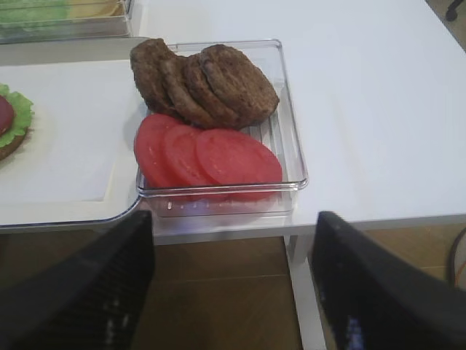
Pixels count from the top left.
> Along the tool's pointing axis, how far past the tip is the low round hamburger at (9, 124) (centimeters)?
23.0 centimeters
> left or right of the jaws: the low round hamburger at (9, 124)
left
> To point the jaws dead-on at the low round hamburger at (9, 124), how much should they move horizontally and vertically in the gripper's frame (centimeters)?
21.5 centimeters left, 2.3 centimeters down
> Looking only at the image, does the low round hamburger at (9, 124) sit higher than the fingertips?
yes
